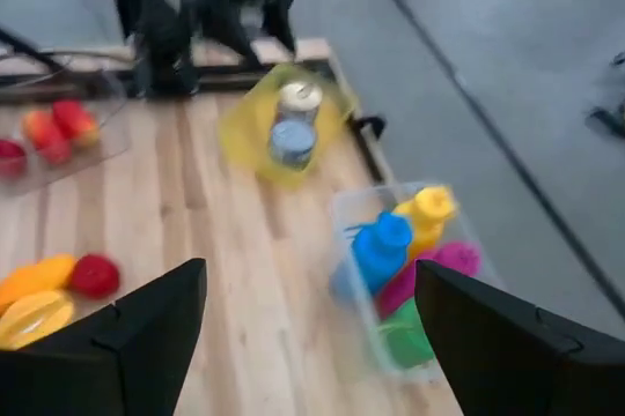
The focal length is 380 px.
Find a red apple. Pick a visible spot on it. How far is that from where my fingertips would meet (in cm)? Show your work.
Where the fingertips would meet: at (313, 274), depth ≈ 10.9 cm
Red apple: at (1, 156), depth ≈ 58.9 cm
Forward = object depth - fingertip depth = 58.9 - 10.9 = 48.0 cm
Right of the fingertips ≈ -44.4 cm
Down from the fingertips ≈ -10.3 cm
Distance = √(forward² + right² + down²) = √(48.0² + (-44.4)² + (-10.3)²) = 66.2 cm
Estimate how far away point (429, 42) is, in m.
2.658
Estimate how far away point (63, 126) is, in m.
0.662
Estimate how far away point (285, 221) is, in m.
0.666
